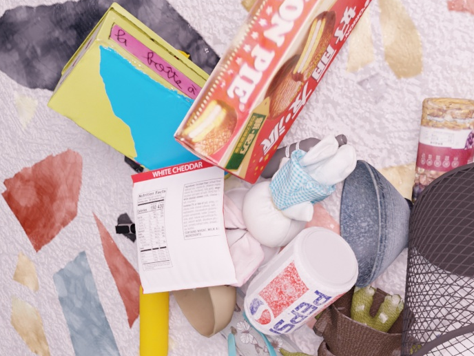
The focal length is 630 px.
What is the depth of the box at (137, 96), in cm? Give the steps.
Opposite edges: (64, 67), (198, 157)
Real size ≈ 18.8 cm
Size in pixels = √((198 − 64)² + (157 − 67)²) = 161 px
Depth = focal length × real size ÷ size in pixels = 630 × 18.8 ÷ 161 = 73.6 cm
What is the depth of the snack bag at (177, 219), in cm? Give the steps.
Opposite edges: (174, 165), (189, 289)
Real size ≈ 14.2 cm
Size in pixels = √((189 − 174)² + (289 − 165)²) = 125 px
Depth = focal length × real size ÷ size in pixels = 630 × 14.2 ÷ 125 = 71.6 cm
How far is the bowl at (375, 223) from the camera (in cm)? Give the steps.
Opposite edges: (369, 163), (357, 286)
Real size ≈ 13.2 cm
Size in pixels = √((369 − 357)² + (286 − 163)²) = 124 px
Depth = focal length × real size ÷ size in pixels = 630 × 13.2 ÷ 124 = 67.1 cm
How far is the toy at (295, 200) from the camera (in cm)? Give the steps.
Opposite edges: (227, 244), (345, 137)
Real size ≈ 18.2 cm
Size in pixels = √((345 − 227)² + (244 − 137)²) = 159 px
Depth = focal length × real size ÷ size in pixels = 630 × 18.2 ÷ 159 = 72.1 cm
